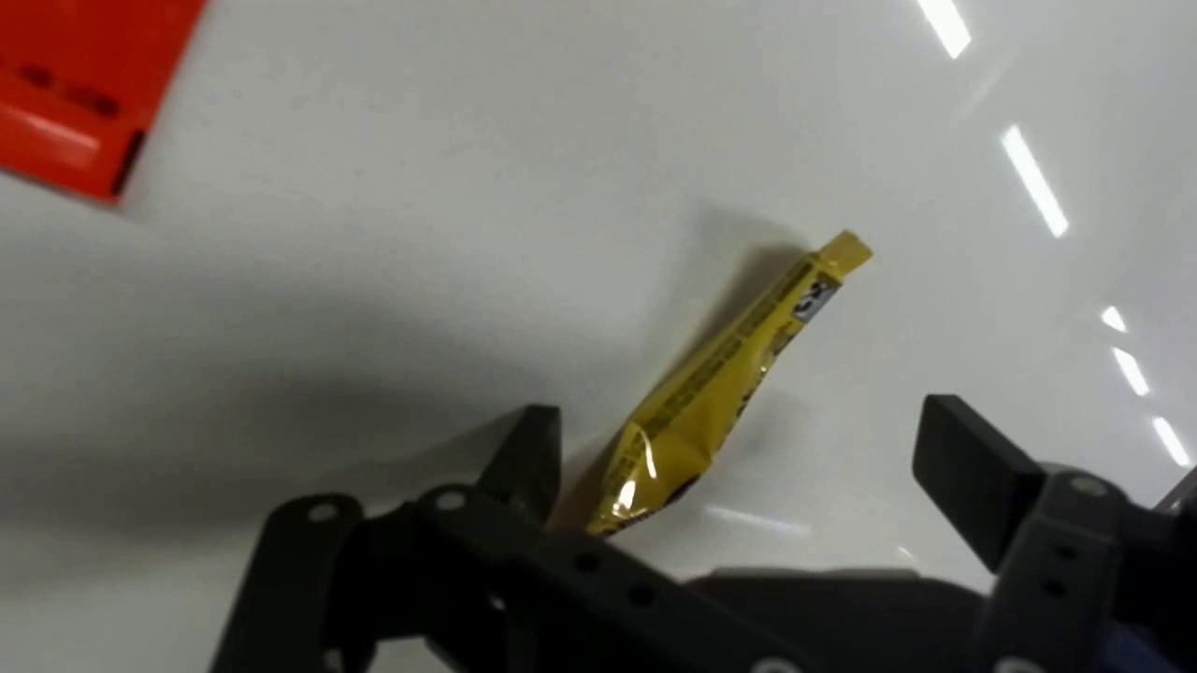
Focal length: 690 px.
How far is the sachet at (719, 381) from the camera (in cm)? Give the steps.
True size ~ 1.8 cm
Edges: (692, 354), (744, 406)
Size in the image = sqrt((744 - 692)**2 + (406 - 354)**2) = 74 px
Depth = focal length * true size / size in the image = 690 * 1.8 / 74 = 16.8 cm
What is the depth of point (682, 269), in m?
0.150
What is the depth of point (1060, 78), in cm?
17.4
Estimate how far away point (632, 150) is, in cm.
12.8
